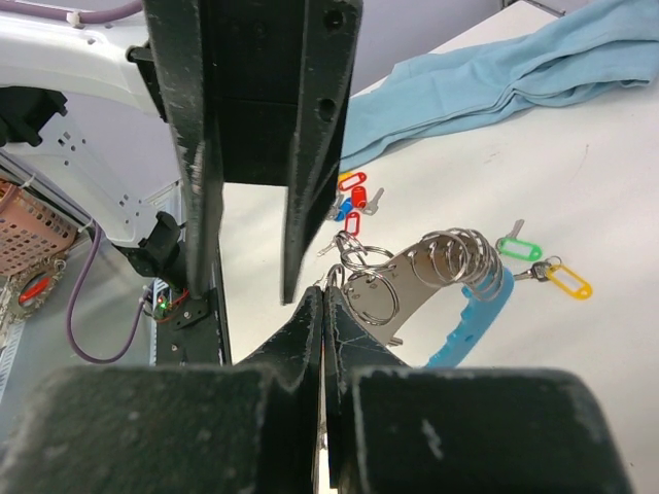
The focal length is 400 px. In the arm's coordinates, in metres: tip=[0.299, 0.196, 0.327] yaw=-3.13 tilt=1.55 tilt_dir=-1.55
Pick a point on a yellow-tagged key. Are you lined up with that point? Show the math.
Yellow-tagged key: pixel (559, 273)
Going straight down, the gripper lands at: (455, 454)
Gap right in the picture ≈ 0.145 m
Gap up in the picture ≈ 0.167 m
Picture right, in the arm's axes = (cos(yaw), sin(yaw)) = (cos(-3.13), sin(-3.13)) = (-1.000, -0.012)
Picture up, in the arm's axes = (-sin(yaw), cos(yaw)) = (0.012, -1.000)
Move = gap right × picture right + gap up × picture up = 0.145 × (-1.000, -0.012) + 0.167 × (0.012, -1.000) = (-0.143, -0.169) m
Target = tip + move = (0.299, 0.196) + (-0.143, -0.169) = (0.156, 0.027) m
Distance to move = √((-0.143)² + (-0.169)²) = 0.221 m
Lined up (within 0.02 m)? 0.221 ≥ 0.02, so no
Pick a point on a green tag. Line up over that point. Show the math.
Green tag: pixel (525, 251)
Going straight down, the gripper lands at: (455, 454)
Gap right in the picture ≈ 0.120 m
Gap up in the picture ≈ 0.206 m
Picture right, in the arm's axes = (cos(yaw), sin(yaw)) = (cos(-3.13), sin(-3.13)) = (-1.000, -0.012)
Picture up, in the arm's axes = (-sin(yaw), cos(yaw)) = (0.012, -1.000)
Move = gap right × picture right + gap up × picture up = 0.120 × (-1.000, -0.012) + 0.206 × (0.012, -1.000) = (-0.118, -0.207) m
Target = tip + move = (0.299, 0.196) + (-0.118, -0.207) = (0.181, -0.011) m
Distance to move = √((-0.118)² + (-0.207)²) = 0.238 m
Lined up already (within 0.02 m)? 0.238 ≥ 0.02, so no
